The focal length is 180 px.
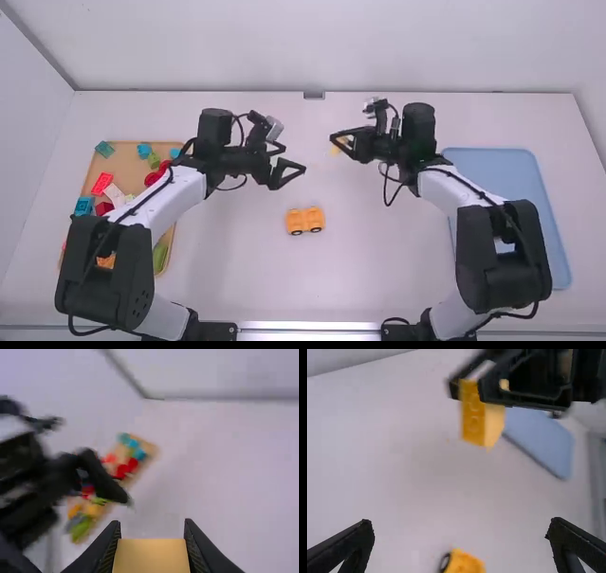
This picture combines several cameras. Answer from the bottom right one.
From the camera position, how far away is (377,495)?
10.61 inches

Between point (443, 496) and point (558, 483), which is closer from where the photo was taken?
point (443, 496)

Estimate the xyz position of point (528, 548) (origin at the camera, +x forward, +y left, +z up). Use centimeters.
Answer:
(32.9, -12.4, -15.6)

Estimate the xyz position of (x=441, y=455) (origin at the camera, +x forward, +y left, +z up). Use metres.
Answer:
(0.362, 0.038, 0.014)

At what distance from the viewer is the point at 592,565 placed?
0.064m

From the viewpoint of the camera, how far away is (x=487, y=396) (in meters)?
0.119

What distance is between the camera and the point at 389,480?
11.39 inches

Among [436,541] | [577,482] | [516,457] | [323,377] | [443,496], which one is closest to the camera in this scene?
[436,541]

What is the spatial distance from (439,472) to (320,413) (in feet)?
0.728

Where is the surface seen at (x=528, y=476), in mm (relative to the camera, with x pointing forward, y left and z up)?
(441, -165, -33)

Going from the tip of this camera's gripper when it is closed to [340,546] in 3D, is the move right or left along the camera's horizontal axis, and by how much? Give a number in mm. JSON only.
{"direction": "left", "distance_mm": 47}

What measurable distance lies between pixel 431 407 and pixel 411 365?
16.3 centimetres

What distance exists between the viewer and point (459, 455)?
0.382 m

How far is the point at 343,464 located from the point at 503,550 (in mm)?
290

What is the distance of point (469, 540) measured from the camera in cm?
29.0

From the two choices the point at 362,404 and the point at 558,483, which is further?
the point at 558,483

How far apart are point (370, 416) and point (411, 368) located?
0.726ft

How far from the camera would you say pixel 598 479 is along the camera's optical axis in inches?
22.16

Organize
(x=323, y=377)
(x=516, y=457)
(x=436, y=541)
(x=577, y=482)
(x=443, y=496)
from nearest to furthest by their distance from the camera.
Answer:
1. (x=436, y=541)
2. (x=443, y=496)
3. (x=323, y=377)
4. (x=516, y=457)
5. (x=577, y=482)

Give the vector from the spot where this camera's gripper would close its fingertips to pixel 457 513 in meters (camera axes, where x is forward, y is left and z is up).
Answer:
(0.213, 0.006, -0.050)

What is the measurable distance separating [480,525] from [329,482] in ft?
0.786

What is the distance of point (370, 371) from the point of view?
412 mm

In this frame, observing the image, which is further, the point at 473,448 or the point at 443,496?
the point at 473,448

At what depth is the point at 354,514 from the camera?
243 mm

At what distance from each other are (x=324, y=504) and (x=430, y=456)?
0.585ft

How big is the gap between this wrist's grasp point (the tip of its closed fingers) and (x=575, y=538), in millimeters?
51

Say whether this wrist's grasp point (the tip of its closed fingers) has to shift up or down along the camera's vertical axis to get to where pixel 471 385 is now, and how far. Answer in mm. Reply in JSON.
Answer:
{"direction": "up", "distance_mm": 92}
